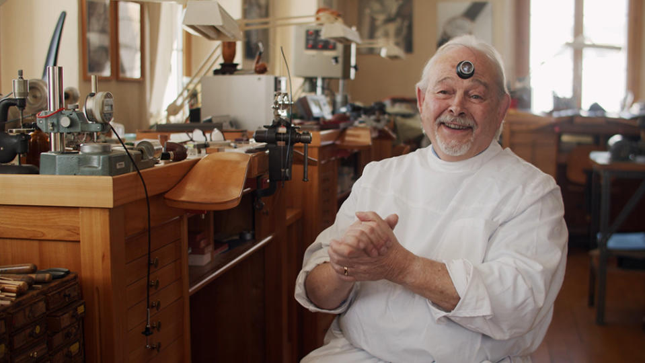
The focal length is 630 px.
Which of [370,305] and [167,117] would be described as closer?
[370,305]

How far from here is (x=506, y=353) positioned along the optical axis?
1.57 m

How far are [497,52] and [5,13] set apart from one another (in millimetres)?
2371

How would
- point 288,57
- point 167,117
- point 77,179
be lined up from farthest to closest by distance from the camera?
point 288,57 > point 167,117 > point 77,179

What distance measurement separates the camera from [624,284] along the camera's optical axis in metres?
4.39

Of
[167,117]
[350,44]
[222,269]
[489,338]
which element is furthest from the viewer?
[350,44]

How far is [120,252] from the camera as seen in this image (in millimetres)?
1364

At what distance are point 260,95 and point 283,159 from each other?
0.87 metres

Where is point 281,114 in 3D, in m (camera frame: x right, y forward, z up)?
(-0.14, 2.14, 0.23)

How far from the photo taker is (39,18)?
3080mm

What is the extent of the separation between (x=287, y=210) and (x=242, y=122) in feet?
1.57

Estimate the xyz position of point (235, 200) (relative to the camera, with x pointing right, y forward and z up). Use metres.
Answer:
(-0.22, 1.61, -0.05)

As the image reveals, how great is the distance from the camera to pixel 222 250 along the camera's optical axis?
87.4 inches

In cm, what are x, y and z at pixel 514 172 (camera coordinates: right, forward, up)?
(51, 168, 2)

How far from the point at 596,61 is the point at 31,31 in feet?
25.3

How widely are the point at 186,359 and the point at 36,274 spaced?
0.65 meters

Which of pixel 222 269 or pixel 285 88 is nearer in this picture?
pixel 222 269

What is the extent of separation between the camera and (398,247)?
1490 millimetres

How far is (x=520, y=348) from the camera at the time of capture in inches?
62.7

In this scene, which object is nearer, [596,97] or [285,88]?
[285,88]

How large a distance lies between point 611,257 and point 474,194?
3994 mm

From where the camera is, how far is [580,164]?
5223 mm

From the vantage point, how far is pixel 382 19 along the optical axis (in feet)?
29.3
